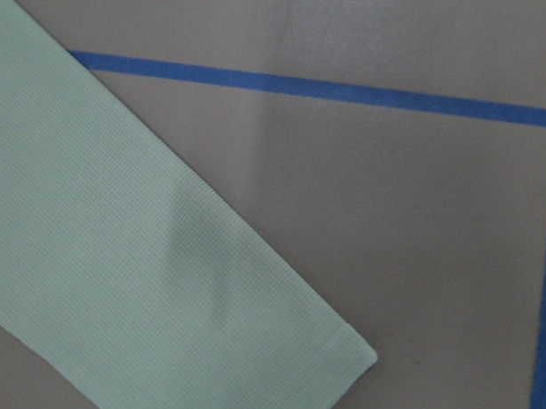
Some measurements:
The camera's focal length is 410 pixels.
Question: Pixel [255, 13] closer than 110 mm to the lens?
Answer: No

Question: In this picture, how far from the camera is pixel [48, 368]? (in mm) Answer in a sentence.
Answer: Its depth is about 227 mm.

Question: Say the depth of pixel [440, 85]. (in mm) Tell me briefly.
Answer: 227 mm, roughly.

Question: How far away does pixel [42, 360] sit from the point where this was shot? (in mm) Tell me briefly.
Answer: Close to 228 mm.

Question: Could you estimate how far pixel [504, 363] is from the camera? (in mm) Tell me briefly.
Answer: 213 mm.

